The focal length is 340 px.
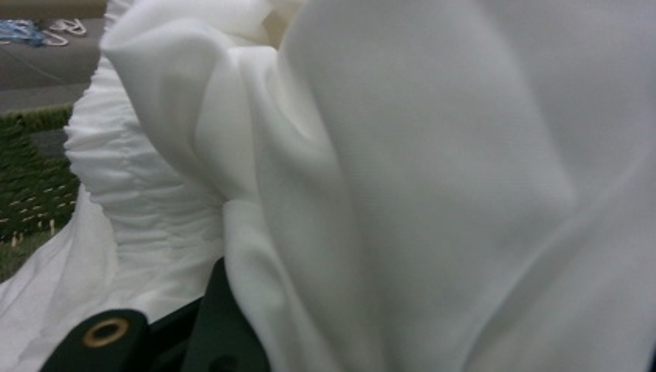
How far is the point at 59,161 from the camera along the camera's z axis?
28.4cm

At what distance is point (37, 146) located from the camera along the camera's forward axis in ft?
0.871

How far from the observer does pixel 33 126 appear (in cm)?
25.3

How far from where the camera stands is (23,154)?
0.867 ft

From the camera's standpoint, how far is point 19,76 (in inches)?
52.61

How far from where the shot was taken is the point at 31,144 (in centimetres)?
26.2

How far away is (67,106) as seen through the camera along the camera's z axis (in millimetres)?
259

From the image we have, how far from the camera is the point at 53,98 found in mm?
1312
